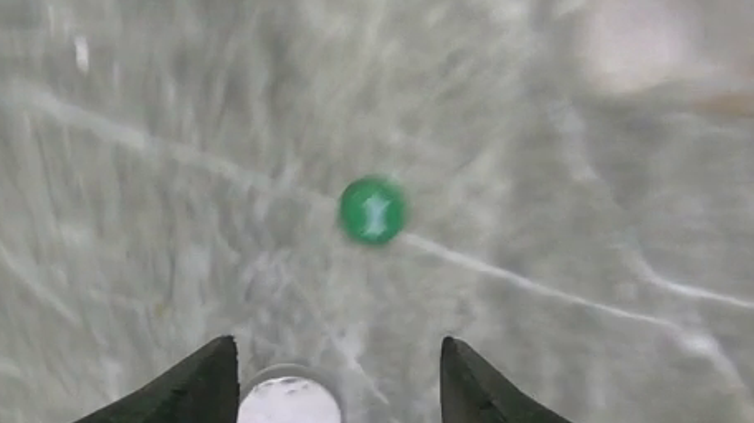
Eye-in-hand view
Along where the gripper points, the separation between its tips and the green cap is 129 millimetres.
To line the gripper up with the green cap, it needs to move 9 millimetres right.
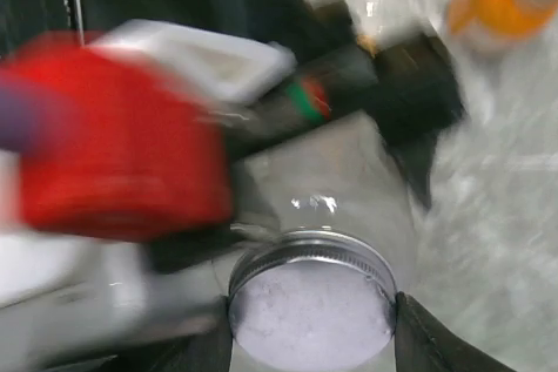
Along where the gripper points, the separation between its tips and the orange bottle is 239 millimetres.
To line the gripper up with the orange bottle, it needs to move 119 millimetres right.
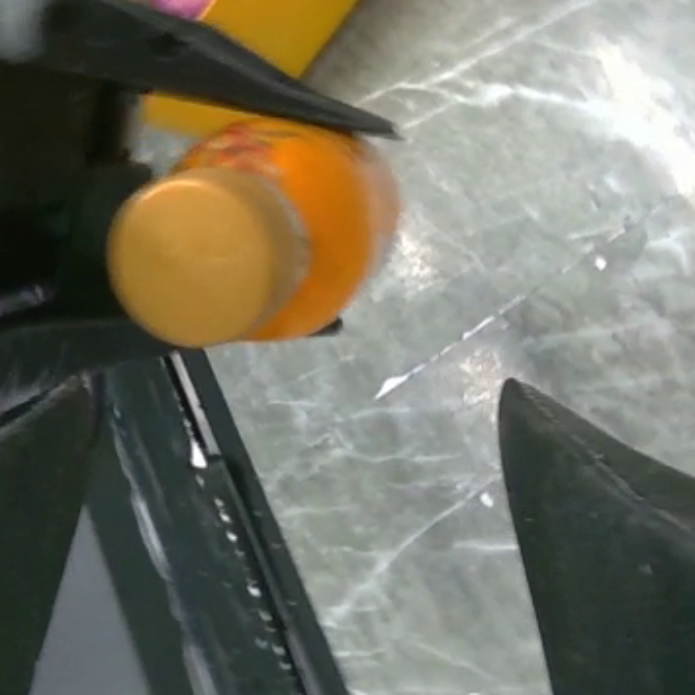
Along where the gripper points, the separation between its tips and the cap at x=208, y=249 is 34 millimetres.
To line the gripper up with the cap at x=208, y=249, it needs to move 19 millimetres left.
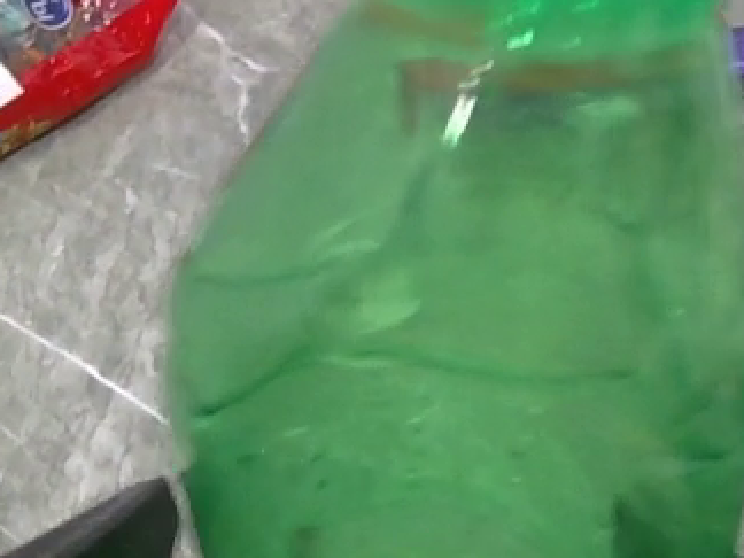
To line the gripper up with the green bottle, it needs to move 3 millimetres right.
